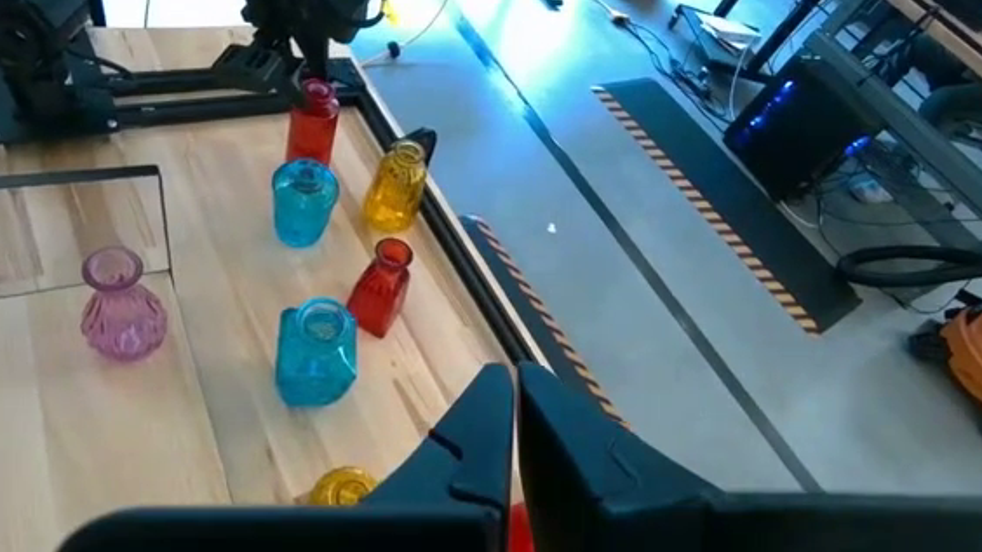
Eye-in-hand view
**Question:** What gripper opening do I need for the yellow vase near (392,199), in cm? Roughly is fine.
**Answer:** approximately 6 cm

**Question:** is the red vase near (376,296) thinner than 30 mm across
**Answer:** nope

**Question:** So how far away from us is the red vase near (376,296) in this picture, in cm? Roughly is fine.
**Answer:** approximately 57 cm

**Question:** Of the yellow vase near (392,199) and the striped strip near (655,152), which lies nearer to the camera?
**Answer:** the yellow vase

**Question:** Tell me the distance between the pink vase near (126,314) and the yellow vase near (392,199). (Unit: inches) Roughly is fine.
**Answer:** approximately 13 in

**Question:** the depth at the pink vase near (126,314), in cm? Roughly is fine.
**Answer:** approximately 42 cm

